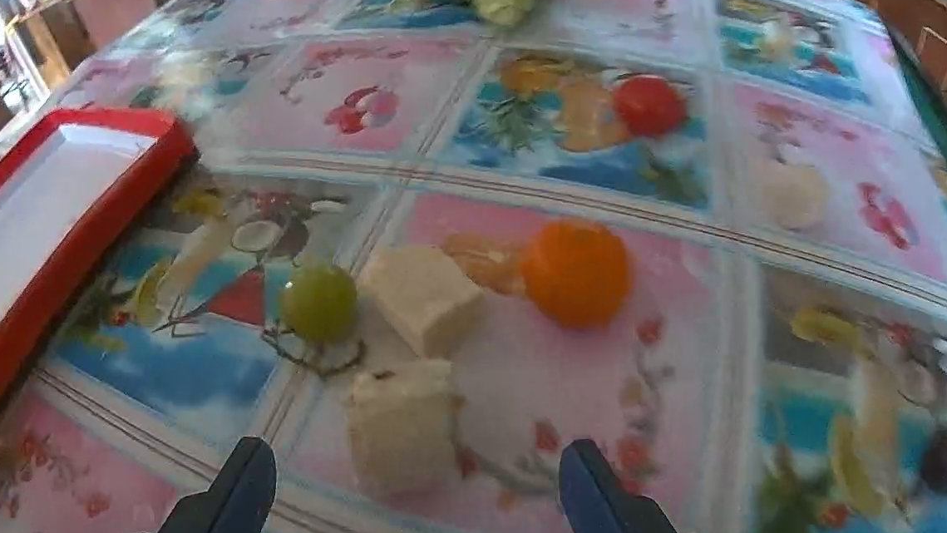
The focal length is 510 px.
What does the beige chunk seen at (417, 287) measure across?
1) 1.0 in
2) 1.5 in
2
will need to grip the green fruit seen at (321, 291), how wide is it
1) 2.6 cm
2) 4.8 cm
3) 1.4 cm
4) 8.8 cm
1
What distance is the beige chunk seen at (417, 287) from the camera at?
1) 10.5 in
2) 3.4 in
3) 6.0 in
3
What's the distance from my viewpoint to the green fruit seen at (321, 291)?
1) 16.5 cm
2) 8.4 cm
1
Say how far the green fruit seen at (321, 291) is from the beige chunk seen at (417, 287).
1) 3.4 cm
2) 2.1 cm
1
